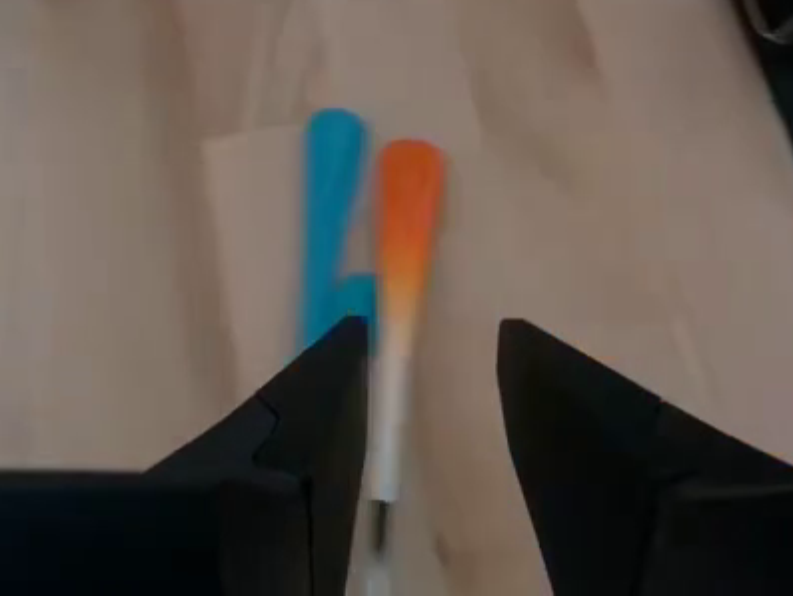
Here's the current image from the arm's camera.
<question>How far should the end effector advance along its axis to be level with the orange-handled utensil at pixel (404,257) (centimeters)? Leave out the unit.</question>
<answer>7.9</answer>
